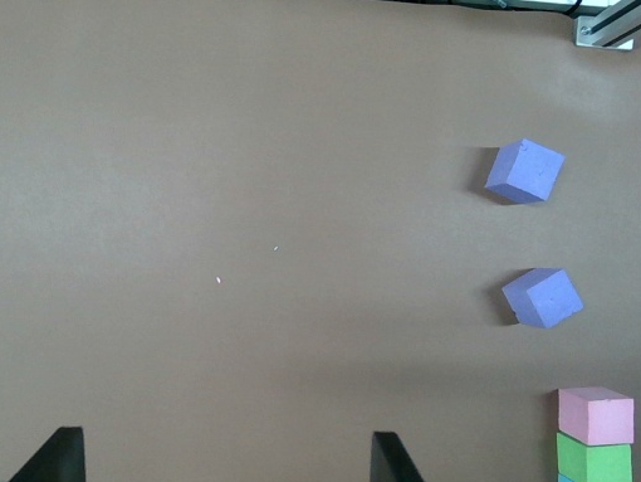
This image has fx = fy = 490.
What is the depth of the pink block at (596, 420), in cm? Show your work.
Physical size: about 7.8 cm
Edges: (595, 388), (597, 445)
Size in pixels = sqrt((597 - 595)^2 + (445 - 388)^2) = 57 px
Depth = focal length * physical size / size in pixels = 490 * 7.8 / 57 = 67.1 cm
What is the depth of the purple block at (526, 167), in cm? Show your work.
Physical size: about 7.8 cm
Edges: (512, 201), (536, 144)
Size in pixels = sqrt((536 - 512)^2 + (201 - 144)^2) = 62 px
Depth = focal length * physical size / size in pixels = 490 * 7.8 / 62 = 61.6 cm
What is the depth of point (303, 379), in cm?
68.1
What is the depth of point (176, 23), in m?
0.661
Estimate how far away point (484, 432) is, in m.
0.693
